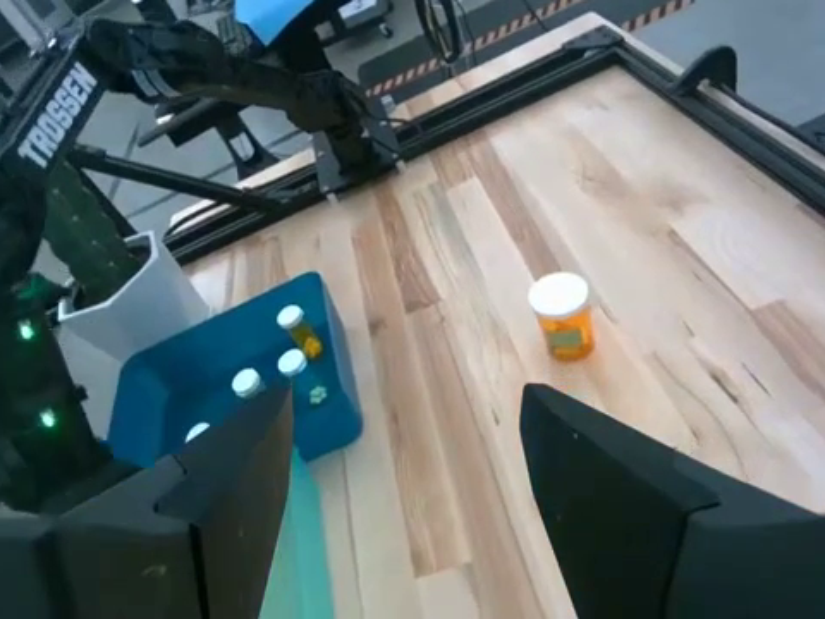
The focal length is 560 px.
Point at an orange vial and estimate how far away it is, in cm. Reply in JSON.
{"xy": [559, 294], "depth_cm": 43.4}
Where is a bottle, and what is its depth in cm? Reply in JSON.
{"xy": [291, 317], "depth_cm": 56.4}
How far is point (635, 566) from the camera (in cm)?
6.9
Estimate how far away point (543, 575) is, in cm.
36.8
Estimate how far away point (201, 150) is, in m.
3.245
